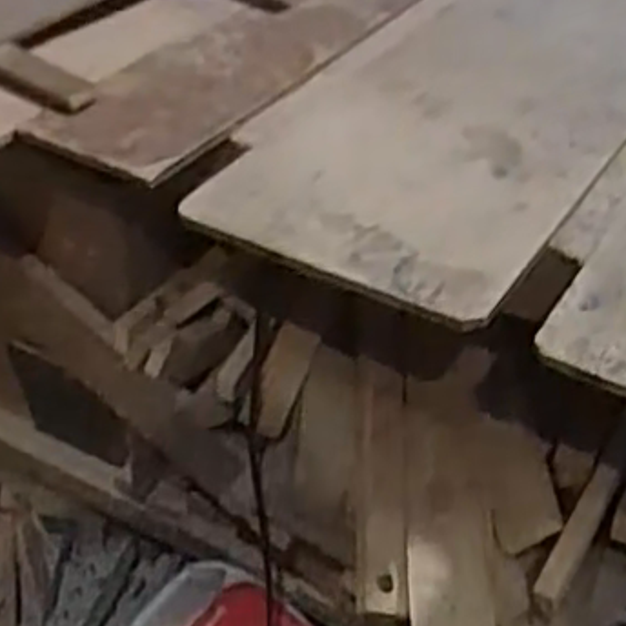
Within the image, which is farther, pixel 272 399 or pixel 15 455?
pixel 15 455

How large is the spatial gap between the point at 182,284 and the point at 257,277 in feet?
0.35

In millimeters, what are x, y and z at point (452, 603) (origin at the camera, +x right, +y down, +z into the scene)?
(138, 287, 1133)

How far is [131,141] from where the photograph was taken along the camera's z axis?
1091 millimetres

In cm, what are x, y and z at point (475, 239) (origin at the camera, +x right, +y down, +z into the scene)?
(14.3, -6.5, 99.4)

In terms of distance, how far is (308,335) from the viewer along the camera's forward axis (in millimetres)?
1323

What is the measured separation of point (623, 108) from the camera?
1237 millimetres

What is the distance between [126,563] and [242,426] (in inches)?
19.41

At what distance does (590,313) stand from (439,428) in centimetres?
39.4

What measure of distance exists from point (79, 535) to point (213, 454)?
1.659ft

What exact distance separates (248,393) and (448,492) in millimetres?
255

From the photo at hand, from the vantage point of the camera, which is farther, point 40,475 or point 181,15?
point 40,475

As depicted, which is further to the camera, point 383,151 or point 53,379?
point 53,379

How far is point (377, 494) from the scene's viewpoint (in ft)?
4.08

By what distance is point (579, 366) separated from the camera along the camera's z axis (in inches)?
34.40

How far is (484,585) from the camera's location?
1.14m

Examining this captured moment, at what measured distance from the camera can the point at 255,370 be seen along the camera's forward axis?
1.32m

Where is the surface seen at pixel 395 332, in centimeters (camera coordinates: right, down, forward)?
(9.6, 2.2, 131.5)

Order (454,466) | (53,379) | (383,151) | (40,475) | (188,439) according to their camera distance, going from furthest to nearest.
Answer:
(40,475), (53,379), (188,439), (454,466), (383,151)

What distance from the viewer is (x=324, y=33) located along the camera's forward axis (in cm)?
135.8

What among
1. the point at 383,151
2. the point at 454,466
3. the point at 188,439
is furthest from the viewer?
the point at 188,439

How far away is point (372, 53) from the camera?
4.354 feet

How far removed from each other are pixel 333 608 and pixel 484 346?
0.41 m
